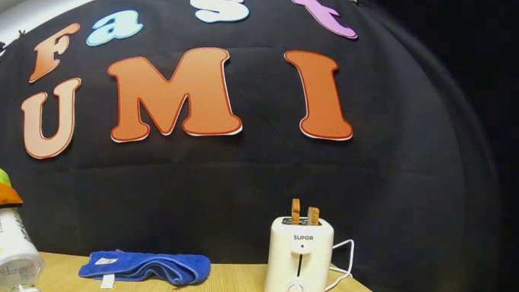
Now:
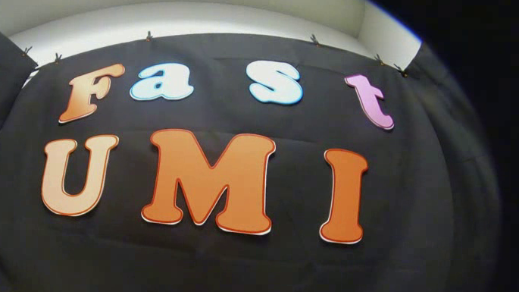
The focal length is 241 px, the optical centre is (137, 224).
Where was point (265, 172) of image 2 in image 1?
[223, 76]
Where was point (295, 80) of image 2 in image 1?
[240, 2]
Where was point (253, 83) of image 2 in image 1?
[198, 10]
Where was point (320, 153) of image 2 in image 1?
[279, 56]
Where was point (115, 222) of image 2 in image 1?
[91, 152]
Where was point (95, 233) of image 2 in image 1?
[76, 167]
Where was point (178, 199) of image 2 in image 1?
[142, 116]
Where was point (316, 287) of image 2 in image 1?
[313, 191]
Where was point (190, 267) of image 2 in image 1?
[168, 180]
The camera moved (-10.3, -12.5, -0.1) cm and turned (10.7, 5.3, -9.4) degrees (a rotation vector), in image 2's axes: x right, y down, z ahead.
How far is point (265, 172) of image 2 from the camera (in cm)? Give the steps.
In image 1: (223, 76)
Lens distortion: too large to triangulate
Depth by eye ~ 53.3 cm
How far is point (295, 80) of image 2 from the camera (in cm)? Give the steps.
In image 1: (240, 2)
Lens distortion: too large to triangulate
Depth by eye ~ 52.9 cm
